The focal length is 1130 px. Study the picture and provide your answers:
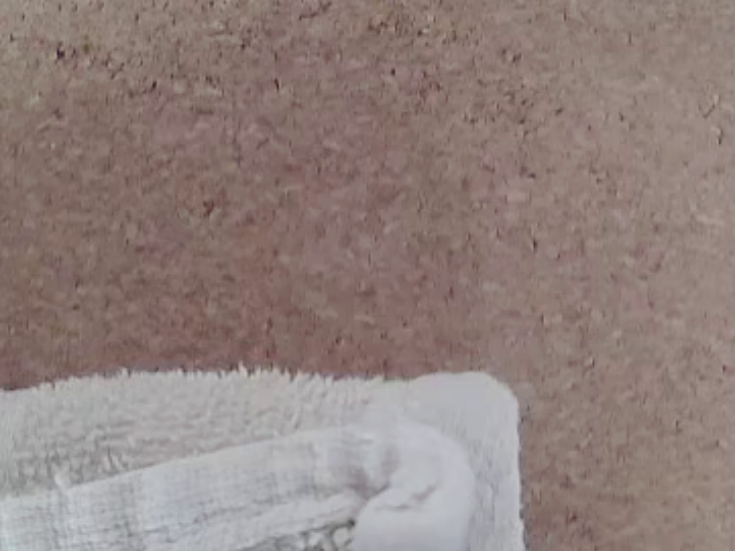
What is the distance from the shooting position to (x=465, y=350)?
16.5 cm

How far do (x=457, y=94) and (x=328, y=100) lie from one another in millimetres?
19

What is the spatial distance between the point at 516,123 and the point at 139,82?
0.06 m

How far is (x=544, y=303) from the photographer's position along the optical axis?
0.17 metres

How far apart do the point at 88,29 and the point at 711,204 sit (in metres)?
0.10

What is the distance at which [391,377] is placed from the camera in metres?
0.17

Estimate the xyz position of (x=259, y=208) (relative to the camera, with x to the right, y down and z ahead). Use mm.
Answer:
(-16, -10, 167)

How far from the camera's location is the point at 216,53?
0.17m

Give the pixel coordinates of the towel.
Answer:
[141,533]

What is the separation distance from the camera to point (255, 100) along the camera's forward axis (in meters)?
0.17

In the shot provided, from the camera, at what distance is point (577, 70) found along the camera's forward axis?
0.550 feet

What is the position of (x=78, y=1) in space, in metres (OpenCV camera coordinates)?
(-0.047, -0.045, 0.171)

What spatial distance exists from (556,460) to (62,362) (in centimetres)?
7.6

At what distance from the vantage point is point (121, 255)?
168 mm

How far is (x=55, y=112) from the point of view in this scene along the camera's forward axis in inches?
6.69
